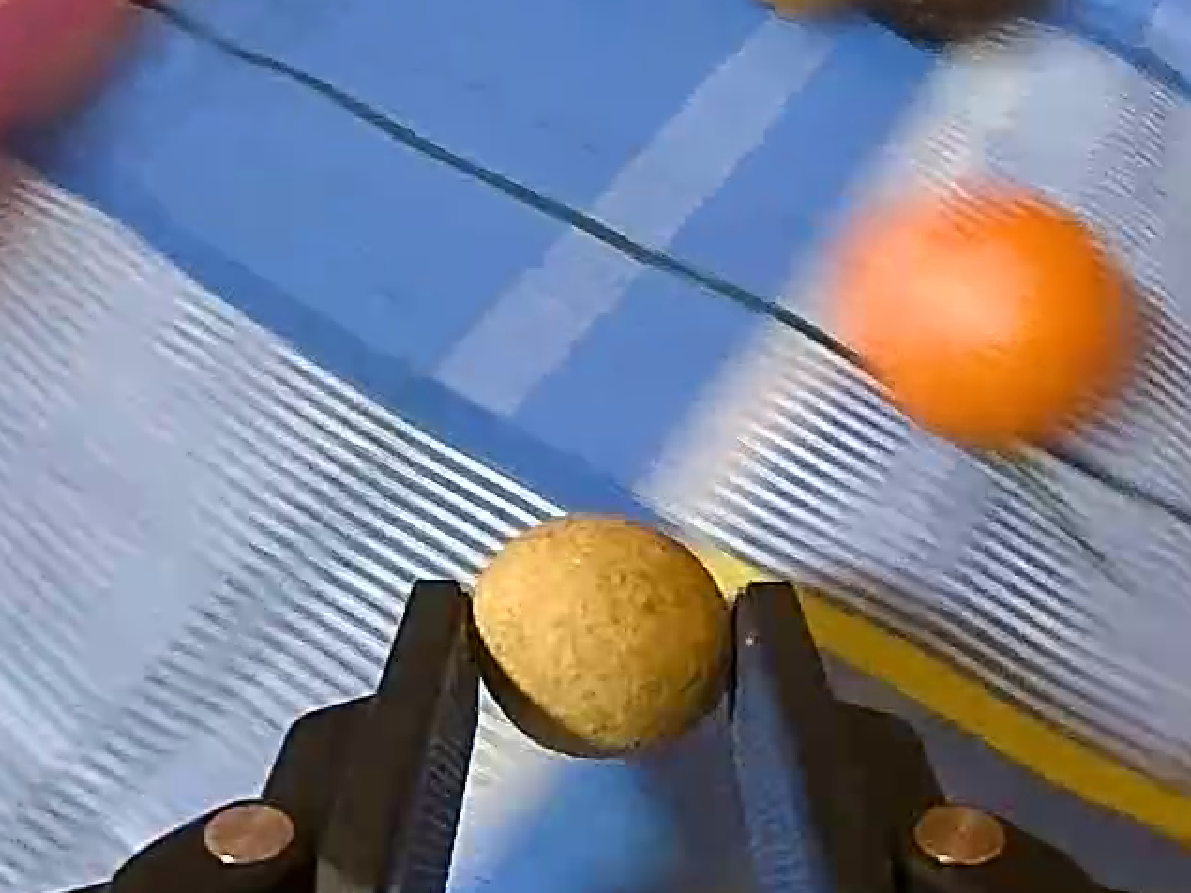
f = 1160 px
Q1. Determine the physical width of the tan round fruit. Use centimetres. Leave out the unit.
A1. 2.4

